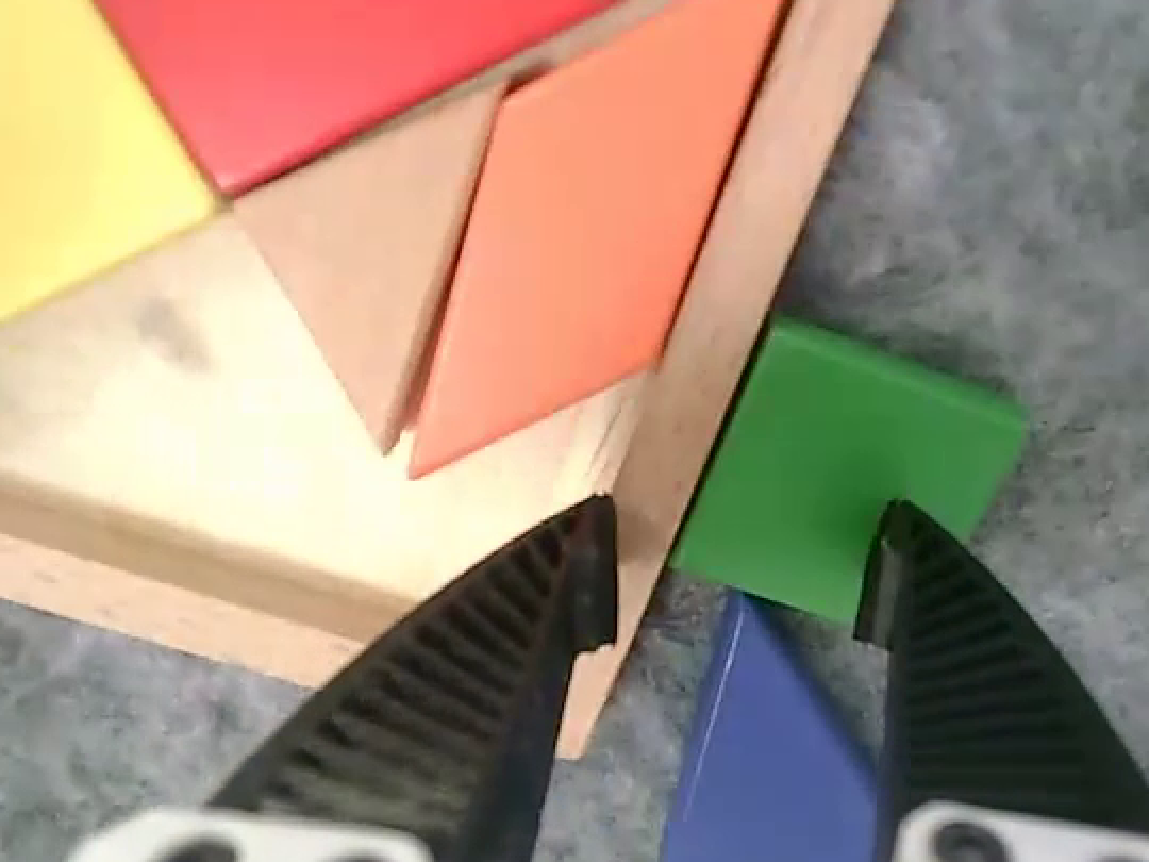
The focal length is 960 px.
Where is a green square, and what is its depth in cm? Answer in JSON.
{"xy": [854, 452], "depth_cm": 11.8}
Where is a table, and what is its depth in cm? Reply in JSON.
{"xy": [1141, 188], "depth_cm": 11.6}
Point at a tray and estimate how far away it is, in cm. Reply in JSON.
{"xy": [781, 273], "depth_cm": 11.0}
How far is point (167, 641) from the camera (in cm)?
12.8
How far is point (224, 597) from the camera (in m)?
0.13
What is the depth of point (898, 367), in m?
0.12
